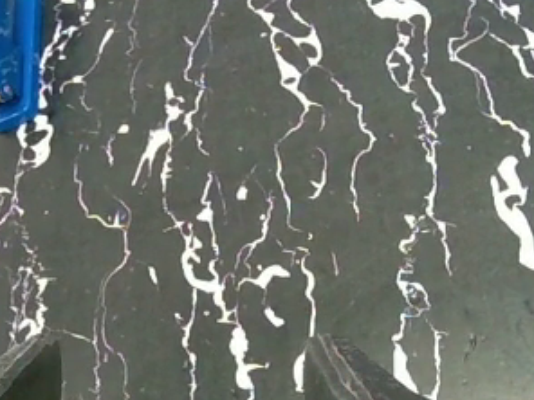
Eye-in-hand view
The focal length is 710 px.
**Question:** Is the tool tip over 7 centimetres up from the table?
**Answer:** Yes.

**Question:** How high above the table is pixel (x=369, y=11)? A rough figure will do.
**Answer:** About 0 centimetres.

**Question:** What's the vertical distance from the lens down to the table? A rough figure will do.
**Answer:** About 28 centimetres.

